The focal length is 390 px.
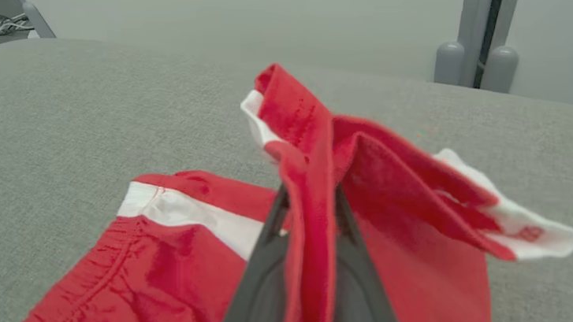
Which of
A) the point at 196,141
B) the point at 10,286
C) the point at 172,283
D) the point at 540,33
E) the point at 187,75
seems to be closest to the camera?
the point at 172,283

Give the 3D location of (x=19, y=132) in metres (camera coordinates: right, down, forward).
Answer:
(-0.228, -0.024, 0.342)

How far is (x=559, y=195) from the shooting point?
0.212 m

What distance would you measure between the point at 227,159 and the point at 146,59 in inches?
8.22

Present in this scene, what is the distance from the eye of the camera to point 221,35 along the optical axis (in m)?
0.744

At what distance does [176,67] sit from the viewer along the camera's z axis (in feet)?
1.297

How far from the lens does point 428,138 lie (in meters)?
0.260

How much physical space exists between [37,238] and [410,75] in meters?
0.540

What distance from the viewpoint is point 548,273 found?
0.592 feet

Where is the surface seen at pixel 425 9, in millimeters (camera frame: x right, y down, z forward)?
(193, -213, 526)

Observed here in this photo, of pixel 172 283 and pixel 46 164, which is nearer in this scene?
pixel 172 283

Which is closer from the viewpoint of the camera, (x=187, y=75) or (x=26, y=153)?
(x=26, y=153)

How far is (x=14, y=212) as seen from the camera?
0.270 meters

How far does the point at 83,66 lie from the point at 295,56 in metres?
0.362

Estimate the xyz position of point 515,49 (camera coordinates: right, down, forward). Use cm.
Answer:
(31.8, -15.5, 51.4)

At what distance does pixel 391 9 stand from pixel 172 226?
489mm

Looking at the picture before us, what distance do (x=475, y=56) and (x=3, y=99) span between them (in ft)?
1.914

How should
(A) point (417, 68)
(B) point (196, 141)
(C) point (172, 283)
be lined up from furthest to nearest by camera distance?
(A) point (417, 68), (B) point (196, 141), (C) point (172, 283)

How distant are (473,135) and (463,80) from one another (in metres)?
0.363

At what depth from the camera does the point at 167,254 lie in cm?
17.7

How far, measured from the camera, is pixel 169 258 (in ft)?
0.578

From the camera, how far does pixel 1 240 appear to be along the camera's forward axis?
25.4 centimetres

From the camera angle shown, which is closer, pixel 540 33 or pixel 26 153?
pixel 26 153
